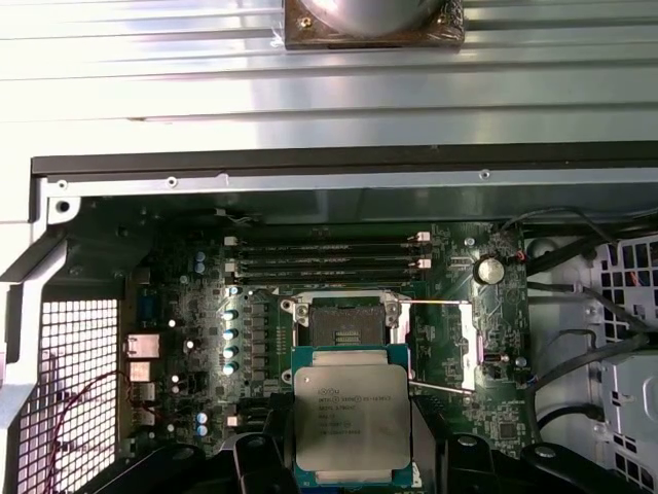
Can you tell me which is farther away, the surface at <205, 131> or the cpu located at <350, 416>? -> The surface at <205, 131>
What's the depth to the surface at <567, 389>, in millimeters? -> About 325 mm
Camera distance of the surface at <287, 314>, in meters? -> About 0.321 m
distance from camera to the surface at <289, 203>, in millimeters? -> About 264 mm
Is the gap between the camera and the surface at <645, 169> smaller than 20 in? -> Yes
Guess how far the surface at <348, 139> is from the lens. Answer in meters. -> About 0.338 m
